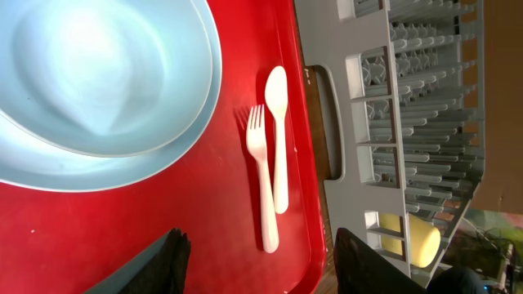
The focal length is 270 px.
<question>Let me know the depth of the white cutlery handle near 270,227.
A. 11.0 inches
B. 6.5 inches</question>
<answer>A.</answer>
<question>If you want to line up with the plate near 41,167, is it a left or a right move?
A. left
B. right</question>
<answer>A.</answer>
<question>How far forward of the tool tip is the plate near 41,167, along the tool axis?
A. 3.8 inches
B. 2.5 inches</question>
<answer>B.</answer>
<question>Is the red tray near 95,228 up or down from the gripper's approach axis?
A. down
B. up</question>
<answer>A.</answer>
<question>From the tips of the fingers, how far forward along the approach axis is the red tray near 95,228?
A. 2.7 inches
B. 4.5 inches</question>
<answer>A.</answer>
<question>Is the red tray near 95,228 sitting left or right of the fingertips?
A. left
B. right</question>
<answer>A.</answer>
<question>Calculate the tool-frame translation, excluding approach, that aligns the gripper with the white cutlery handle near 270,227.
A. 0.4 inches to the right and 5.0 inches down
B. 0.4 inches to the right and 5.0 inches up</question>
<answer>A.</answer>
